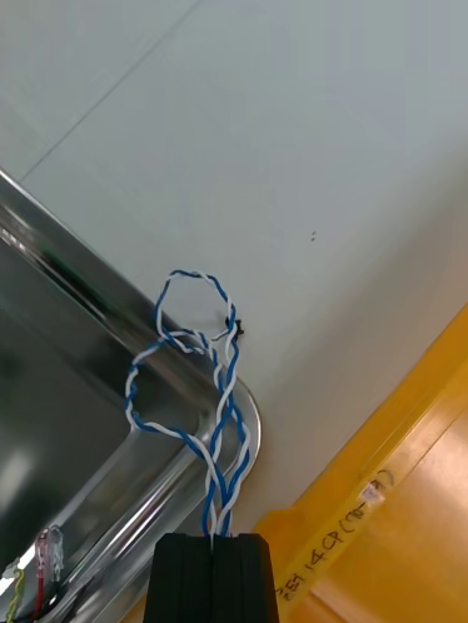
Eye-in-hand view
* **depth at the metal tray located at (74, 284):** 26.5 centimeters
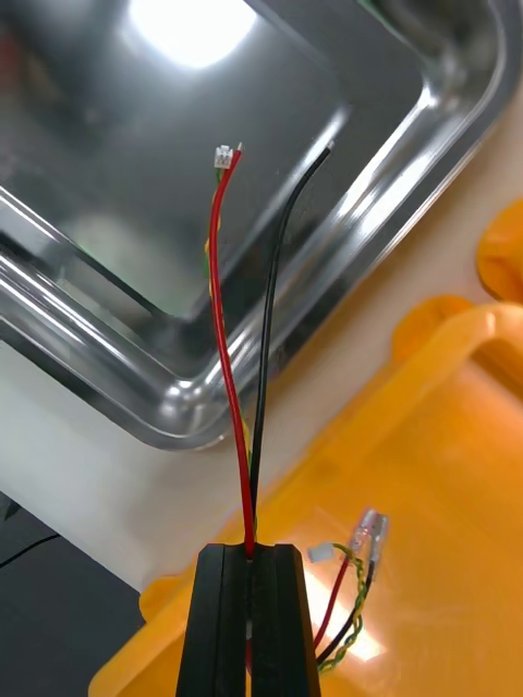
* **depth at the bin located at (435, 436):** 24.3 centimeters
